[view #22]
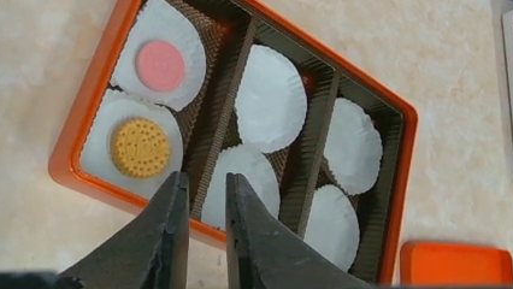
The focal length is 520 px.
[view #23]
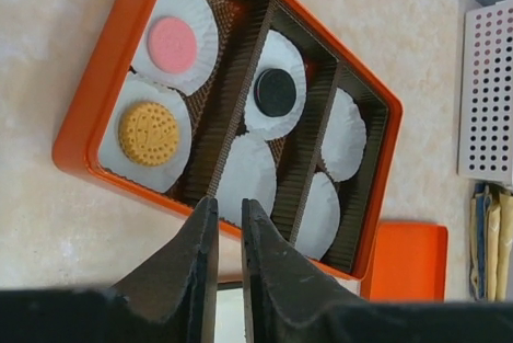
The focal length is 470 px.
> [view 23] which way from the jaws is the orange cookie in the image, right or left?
left
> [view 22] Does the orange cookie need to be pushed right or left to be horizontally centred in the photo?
right
